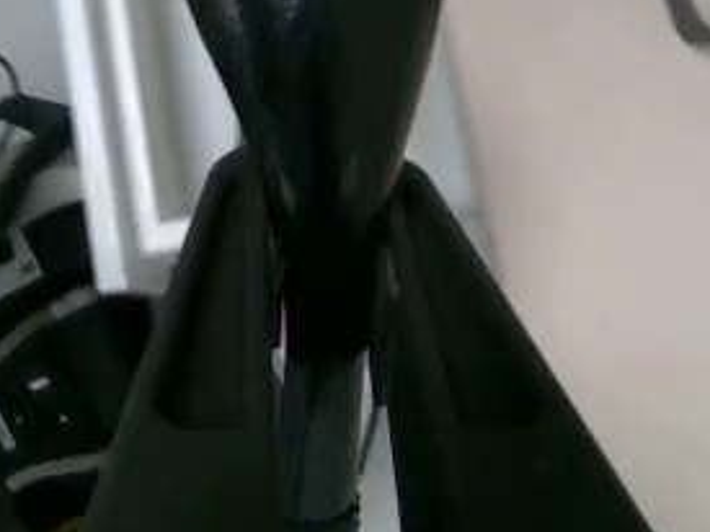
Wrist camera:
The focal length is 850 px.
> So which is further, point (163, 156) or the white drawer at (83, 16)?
point (163, 156)
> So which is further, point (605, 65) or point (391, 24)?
point (605, 65)
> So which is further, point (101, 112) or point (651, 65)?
point (101, 112)
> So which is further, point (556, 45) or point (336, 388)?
point (556, 45)
